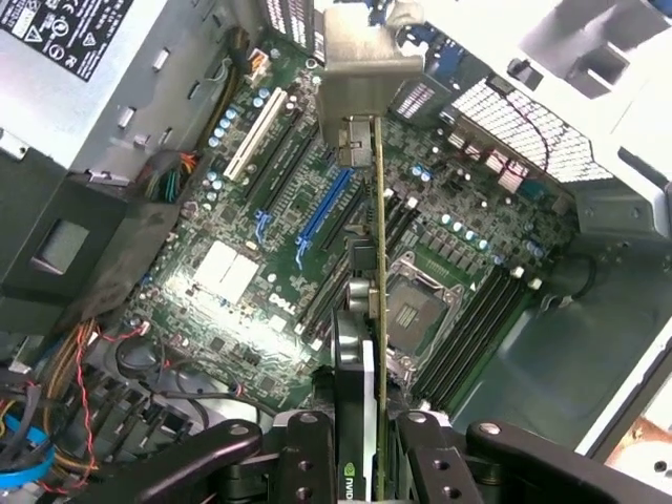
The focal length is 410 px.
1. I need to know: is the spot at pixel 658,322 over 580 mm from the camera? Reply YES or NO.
NO
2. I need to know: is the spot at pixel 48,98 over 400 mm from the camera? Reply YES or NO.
NO
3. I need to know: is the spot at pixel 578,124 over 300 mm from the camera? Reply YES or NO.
NO
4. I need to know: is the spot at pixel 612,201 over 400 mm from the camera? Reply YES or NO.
NO
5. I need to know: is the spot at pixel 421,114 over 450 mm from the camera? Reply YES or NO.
NO
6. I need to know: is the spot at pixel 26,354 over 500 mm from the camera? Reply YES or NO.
NO
